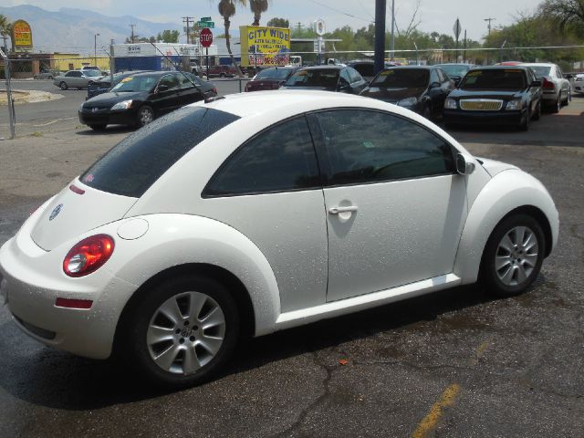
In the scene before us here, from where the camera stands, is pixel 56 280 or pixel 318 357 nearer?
pixel 56 280

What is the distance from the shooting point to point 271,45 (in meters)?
43.1

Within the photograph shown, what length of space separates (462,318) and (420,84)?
11.7m

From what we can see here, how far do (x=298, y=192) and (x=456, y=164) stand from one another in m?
1.27

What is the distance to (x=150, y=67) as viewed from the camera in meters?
31.9

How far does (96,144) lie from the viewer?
13484 millimetres

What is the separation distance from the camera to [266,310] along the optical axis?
3617mm

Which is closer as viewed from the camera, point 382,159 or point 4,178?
point 382,159

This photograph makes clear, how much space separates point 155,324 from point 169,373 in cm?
29

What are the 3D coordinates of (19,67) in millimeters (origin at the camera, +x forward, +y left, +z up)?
(59562, 25113, 14008)

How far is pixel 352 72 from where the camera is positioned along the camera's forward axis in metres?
17.2

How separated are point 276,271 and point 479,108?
11.9 metres

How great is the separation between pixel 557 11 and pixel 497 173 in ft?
119

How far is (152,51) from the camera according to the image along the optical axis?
43781 millimetres

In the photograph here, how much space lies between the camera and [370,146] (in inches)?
160

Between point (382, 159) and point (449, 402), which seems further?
point (382, 159)

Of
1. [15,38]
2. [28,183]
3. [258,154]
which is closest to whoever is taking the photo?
[258,154]

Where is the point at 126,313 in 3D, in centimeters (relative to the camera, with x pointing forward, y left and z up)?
(323, 83, -47)

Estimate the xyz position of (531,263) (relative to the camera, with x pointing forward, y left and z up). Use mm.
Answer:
(4758, -1764, -326)

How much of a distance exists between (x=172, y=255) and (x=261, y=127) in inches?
37.2

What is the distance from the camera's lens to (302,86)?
53.1 feet

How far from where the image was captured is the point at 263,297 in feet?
11.7

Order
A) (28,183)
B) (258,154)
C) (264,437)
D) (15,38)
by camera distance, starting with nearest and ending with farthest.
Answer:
(264,437) → (258,154) → (28,183) → (15,38)
